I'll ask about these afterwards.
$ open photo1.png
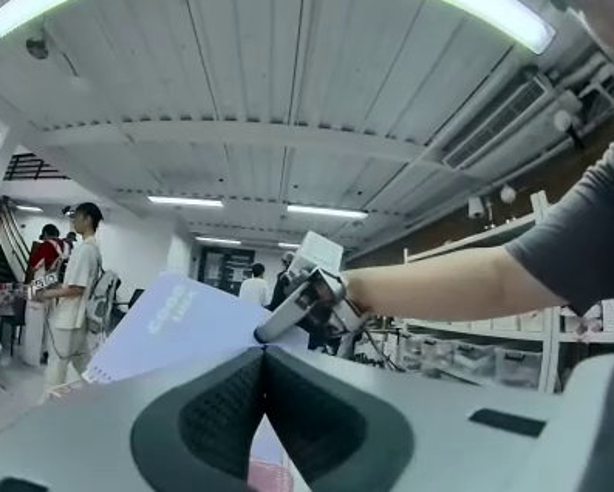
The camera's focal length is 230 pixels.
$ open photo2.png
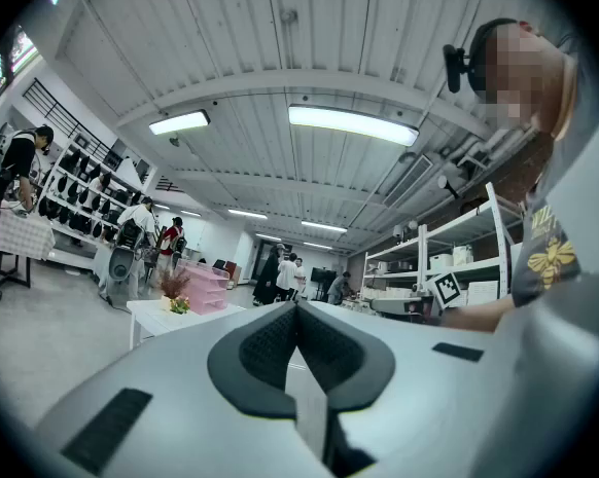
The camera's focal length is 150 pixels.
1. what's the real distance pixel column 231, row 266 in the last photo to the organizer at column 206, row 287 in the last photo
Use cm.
475 centimeters.
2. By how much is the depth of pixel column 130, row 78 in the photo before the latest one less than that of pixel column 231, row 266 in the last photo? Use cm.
379 centimeters.
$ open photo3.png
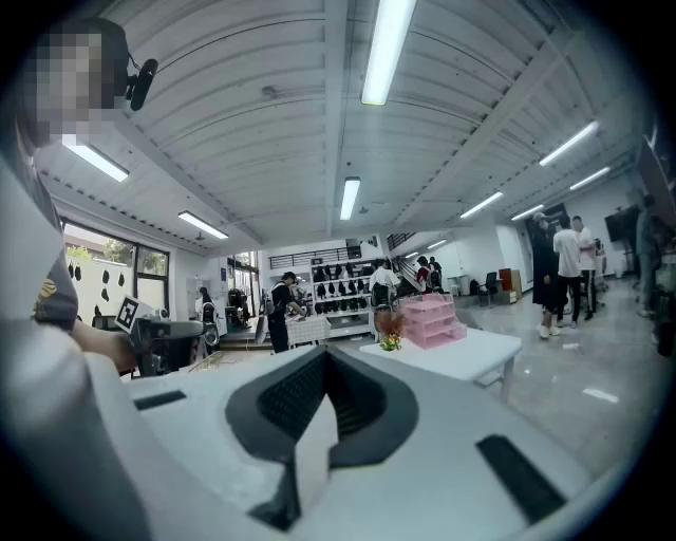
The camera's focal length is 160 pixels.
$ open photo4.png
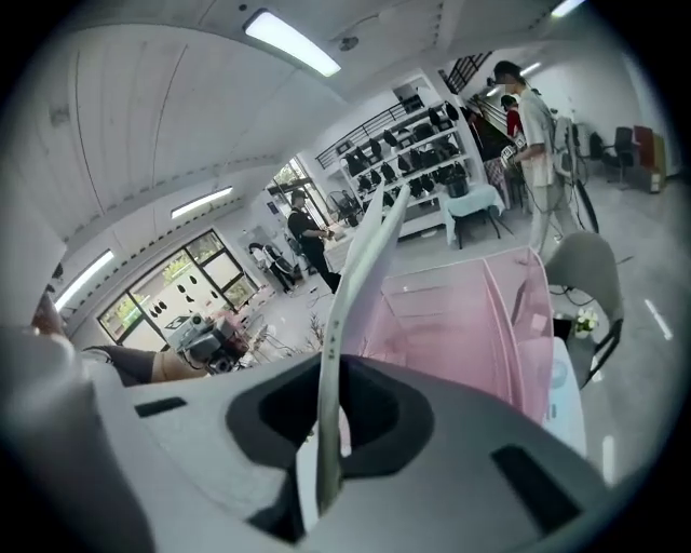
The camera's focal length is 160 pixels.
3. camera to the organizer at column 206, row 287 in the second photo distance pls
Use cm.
85 centimeters.
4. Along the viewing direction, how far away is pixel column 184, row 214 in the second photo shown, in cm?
535 centimeters.
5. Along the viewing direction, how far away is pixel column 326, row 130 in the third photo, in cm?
130 centimeters.
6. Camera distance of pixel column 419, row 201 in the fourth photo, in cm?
231 centimeters.
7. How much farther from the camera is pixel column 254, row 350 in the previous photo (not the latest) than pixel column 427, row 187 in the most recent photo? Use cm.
125 centimeters.
